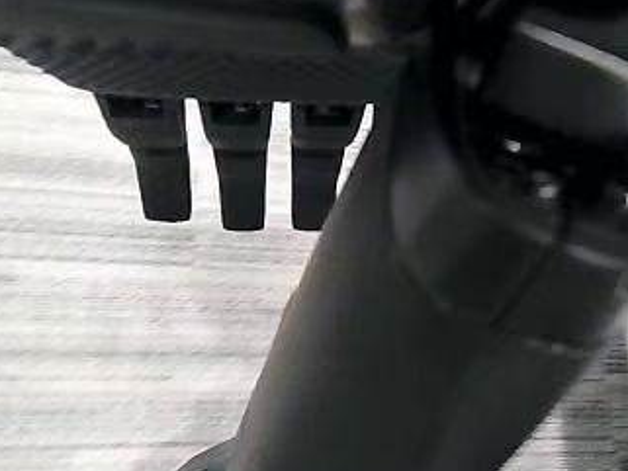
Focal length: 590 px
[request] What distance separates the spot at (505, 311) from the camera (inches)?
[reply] about 2.5 inches
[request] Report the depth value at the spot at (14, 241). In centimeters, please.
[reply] about 60.7 centimeters
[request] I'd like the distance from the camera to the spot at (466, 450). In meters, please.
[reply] about 0.076 meters
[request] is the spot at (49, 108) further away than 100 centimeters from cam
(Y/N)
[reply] N
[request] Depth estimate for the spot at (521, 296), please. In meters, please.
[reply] about 0.061 meters
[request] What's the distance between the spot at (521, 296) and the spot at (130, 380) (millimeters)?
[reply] about 574 millimeters
